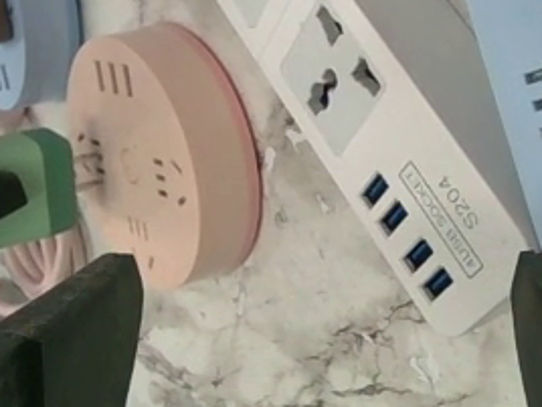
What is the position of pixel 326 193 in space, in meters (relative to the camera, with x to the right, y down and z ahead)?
(0.021, -0.004, 0.313)

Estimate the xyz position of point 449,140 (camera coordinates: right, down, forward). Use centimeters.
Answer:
(4.5, -1.6, 21.3)

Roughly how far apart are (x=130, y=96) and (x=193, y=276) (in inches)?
2.94

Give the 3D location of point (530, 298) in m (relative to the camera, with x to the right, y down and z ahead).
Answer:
(0.041, 0.015, 0.134)

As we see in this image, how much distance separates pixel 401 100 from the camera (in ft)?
0.73

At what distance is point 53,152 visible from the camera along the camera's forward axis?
36.2 cm

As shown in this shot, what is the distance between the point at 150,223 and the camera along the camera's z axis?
0.37 m

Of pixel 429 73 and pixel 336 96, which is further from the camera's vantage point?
pixel 336 96

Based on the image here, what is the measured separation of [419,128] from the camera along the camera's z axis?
0.726ft

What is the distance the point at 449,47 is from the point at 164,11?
6.70 inches

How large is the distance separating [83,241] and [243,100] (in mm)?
206

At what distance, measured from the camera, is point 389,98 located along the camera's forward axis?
0.23 meters

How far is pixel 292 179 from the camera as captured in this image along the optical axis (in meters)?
0.33

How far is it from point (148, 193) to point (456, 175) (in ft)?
0.57

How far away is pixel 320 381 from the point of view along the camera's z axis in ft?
1.16

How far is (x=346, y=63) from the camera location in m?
0.24

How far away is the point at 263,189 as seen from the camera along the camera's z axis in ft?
1.13

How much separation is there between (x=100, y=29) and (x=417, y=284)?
24.1 centimetres

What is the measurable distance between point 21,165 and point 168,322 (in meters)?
0.13

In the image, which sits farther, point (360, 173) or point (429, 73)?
point (360, 173)
